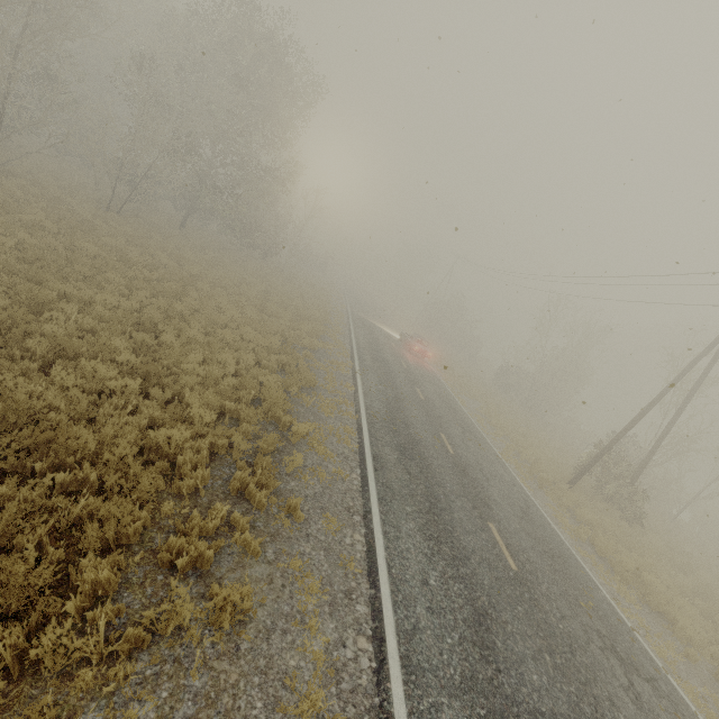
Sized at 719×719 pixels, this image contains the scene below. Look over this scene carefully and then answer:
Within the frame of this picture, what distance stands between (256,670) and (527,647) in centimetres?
488

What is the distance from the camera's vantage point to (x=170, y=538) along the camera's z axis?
4832 millimetres

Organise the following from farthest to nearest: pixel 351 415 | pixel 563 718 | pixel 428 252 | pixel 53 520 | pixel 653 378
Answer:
pixel 428 252
pixel 653 378
pixel 351 415
pixel 563 718
pixel 53 520

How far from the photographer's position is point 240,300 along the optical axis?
17.2 metres

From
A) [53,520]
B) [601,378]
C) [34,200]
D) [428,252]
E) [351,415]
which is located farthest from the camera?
[428,252]

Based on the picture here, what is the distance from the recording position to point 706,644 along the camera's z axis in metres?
10.1

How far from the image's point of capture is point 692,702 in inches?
303

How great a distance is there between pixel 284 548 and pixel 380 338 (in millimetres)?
22353

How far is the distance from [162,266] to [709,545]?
33750mm

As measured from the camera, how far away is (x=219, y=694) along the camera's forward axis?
385 centimetres

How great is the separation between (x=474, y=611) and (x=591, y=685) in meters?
2.28

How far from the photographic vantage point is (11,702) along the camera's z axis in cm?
318

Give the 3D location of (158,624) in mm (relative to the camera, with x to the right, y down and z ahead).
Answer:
(-2220, 2929, 3980)

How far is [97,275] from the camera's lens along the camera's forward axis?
38.8 ft

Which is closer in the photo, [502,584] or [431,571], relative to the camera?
[431,571]

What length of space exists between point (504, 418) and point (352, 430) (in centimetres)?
1760

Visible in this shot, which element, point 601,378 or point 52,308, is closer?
point 52,308

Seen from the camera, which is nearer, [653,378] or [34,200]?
[34,200]

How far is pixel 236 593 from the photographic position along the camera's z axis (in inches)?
170

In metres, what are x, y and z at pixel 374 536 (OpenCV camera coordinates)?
(0.30, 3.51, 7.14)

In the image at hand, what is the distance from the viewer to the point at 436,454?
12.3m

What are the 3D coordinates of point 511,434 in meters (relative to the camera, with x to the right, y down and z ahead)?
(9.45, 4.64, 22.31)

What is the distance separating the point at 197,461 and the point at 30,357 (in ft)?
13.7
